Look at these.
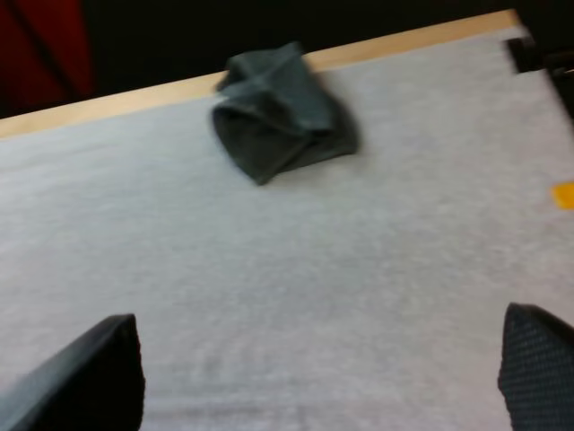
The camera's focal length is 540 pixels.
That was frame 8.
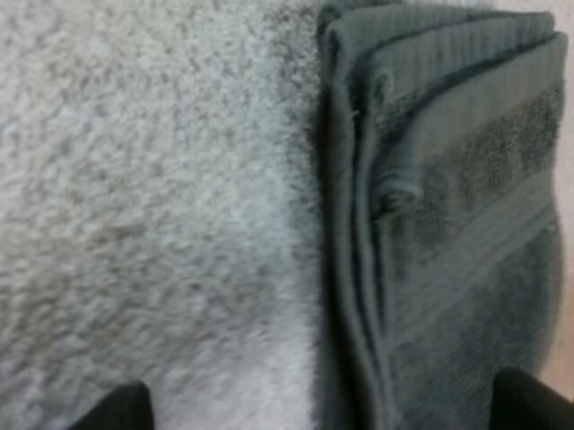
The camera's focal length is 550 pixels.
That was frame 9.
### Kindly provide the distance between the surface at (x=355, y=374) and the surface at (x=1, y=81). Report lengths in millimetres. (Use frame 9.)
Estimated: 90 mm.

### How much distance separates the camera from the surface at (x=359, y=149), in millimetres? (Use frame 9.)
Depth: 115 mm.

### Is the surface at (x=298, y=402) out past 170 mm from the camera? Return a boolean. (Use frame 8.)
True

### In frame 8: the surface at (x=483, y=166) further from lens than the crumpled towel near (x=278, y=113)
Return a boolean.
False

